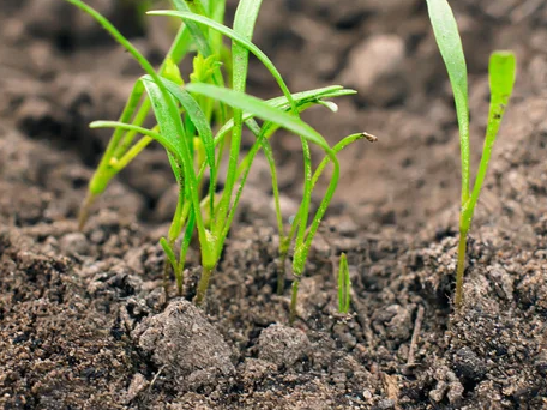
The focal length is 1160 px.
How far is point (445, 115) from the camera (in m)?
0.21
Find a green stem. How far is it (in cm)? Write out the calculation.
Position in the image: (461, 263)
Edge pixels: (457, 307), (463, 219)
Apparent size = √((463 - 457)² + (307 - 219)²) = 88 px
Real size ≈ 1.2 cm
Distance = focal length · real size / apparent size = 1160 · 1.2 / 88 = 15.8 cm
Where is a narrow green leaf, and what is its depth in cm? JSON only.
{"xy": [454, 71], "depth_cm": 15.8}
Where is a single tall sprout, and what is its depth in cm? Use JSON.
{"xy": [462, 109], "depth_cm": 15.8}
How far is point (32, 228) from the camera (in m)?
0.18
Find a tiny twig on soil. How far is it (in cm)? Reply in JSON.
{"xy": [415, 336], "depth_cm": 16.8}
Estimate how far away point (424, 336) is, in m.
0.17
